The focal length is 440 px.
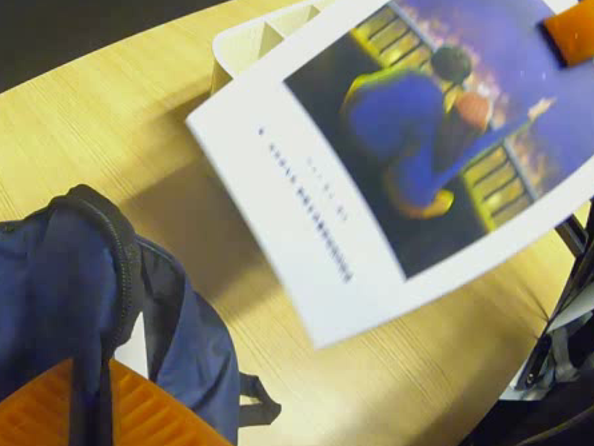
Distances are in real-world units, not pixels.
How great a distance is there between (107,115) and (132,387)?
487 millimetres

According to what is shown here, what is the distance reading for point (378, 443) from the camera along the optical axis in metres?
0.431

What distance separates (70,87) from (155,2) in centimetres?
20.6

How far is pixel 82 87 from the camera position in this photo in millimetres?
512

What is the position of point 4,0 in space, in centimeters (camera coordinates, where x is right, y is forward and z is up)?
(-29.4, 33.3, 29.3)

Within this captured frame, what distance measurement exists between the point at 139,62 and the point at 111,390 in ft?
1.923

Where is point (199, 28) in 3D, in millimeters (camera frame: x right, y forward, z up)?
(-133, 639, 365)

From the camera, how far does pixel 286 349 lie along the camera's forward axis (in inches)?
17.39

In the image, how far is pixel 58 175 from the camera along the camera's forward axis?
1.453 ft

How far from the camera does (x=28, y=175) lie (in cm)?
42.9

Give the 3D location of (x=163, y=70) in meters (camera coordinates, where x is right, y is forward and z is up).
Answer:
(-0.181, 0.570, 0.256)

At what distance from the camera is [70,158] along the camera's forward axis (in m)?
0.459

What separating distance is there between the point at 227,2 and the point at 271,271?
55.5cm

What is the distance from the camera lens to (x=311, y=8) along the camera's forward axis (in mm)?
435

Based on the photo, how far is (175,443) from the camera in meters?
0.092

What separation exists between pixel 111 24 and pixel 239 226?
1.244ft

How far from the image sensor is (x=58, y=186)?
436 millimetres

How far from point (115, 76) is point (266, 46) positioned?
25.9 centimetres
